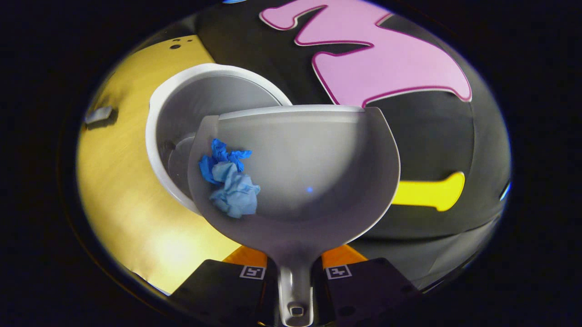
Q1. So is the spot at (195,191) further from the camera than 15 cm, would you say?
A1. No.

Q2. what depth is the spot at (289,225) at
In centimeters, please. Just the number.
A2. 13.6

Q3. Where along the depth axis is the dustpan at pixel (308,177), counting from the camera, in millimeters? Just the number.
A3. 152

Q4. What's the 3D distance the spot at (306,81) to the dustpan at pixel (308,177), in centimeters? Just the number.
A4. 23.8

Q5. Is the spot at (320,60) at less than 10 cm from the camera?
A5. No.

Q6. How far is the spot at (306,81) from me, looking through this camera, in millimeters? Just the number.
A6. 254

